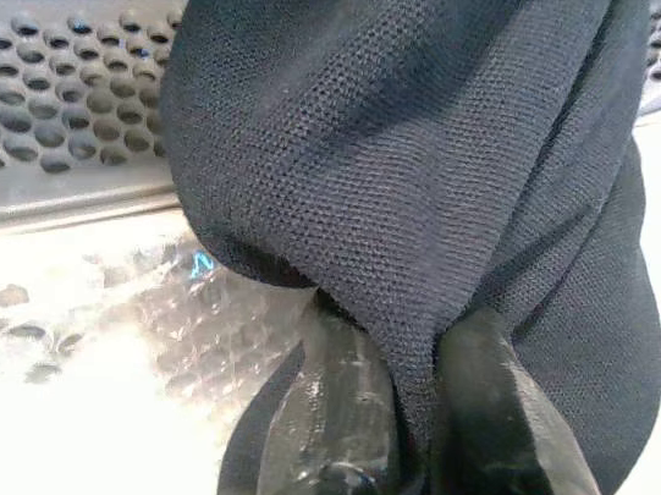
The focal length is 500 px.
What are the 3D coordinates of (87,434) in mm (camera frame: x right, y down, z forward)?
(-56, 43, 116)

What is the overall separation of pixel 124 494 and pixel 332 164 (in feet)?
0.342

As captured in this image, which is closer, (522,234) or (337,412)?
(337,412)

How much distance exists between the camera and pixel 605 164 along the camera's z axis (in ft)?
0.319

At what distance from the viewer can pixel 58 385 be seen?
0.111 meters

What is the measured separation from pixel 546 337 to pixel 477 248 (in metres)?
0.036

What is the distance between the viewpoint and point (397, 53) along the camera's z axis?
0.073 m

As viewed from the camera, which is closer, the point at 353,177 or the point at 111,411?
the point at 353,177

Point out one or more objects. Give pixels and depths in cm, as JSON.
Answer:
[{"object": "garment", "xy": [447, 155], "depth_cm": 7.7}]

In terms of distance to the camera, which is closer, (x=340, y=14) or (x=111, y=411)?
(x=340, y=14)

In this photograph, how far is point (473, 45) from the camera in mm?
78

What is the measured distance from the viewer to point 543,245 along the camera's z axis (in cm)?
9.5

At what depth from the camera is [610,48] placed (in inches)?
3.47

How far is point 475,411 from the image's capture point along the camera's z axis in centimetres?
6.0

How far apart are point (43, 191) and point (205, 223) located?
0.047 meters

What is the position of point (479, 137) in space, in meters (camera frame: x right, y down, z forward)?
(0.024, -0.017, 0.079)

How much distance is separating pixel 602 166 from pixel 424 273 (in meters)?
0.051

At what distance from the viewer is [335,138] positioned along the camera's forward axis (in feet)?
0.238
